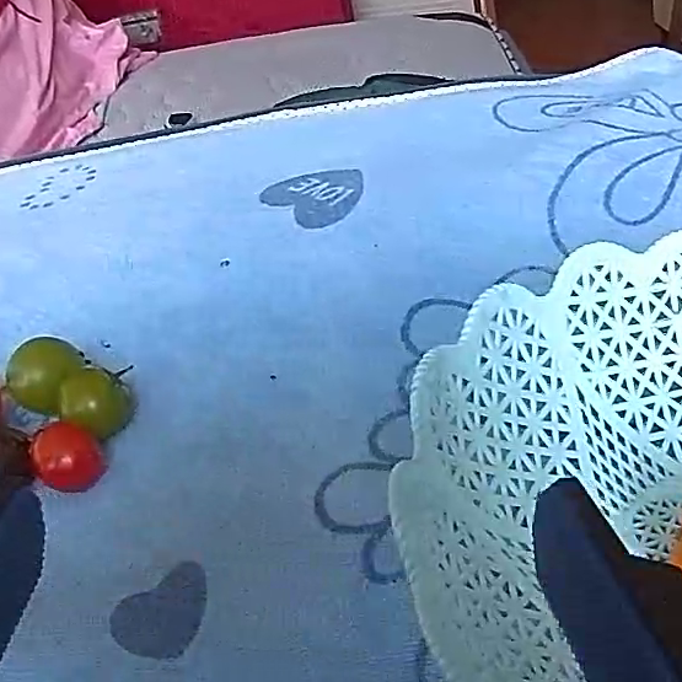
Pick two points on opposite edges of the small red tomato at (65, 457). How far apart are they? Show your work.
Real span ≈ 2.9 cm
Edge pixels: (38, 430), (92, 484)
Span in pixels = sqrt((92 - 38)^2 + (484 - 430)^2) = 76 px
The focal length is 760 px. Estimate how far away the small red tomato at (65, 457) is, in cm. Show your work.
Depth = focal length * real span / span in pixels = 760 * 2.9 / 76 = 29.0 cm
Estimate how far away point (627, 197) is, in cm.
36.5
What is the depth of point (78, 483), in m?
0.268
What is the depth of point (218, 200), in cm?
46.5
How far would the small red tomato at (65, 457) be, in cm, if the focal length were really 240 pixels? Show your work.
Depth = focal length * real span / span in pixels = 240 * 2.9 / 76 = 9.2 cm
